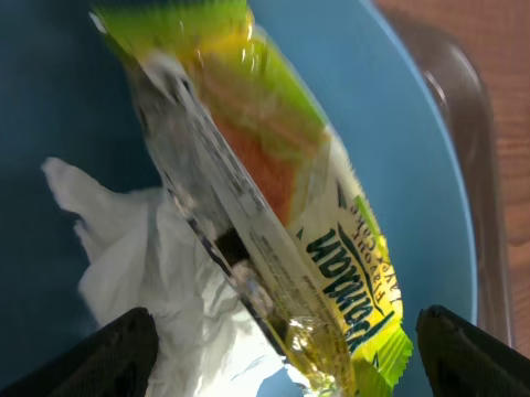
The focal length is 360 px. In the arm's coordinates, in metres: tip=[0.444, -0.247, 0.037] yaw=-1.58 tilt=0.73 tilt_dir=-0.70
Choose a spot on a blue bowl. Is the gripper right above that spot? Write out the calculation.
Blue bowl: pixel (30, 104)
Where the gripper would land: (274, 322)
Error right in the image: about -0.063 m
Error up in the image: about 0.061 m
Image right, in the arm's axes = (cos(yaw), sin(yaw)) = (cos(-1.58), sin(-1.58)) = (-0.009, -1.000)
Image up, in the arm's axes = (-sin(yaw), cos(yaw)) = (1.000, -0.009)
Move = error right * image right + error up * image up = -0.063 * (-0.009, -1.000) + 0.061 * (1.000, -0.009) = (0.062, 0.062) m
Target = tip + move = (0.444, -0.247) + (0.062, 0.062) = (0.506, -0.185) m
Distance to move = sqrt(0.062^2 + 0.062^2) = 0.088 m
Lined up (within 0.02 m)? 0.088 >= 0.02, so no
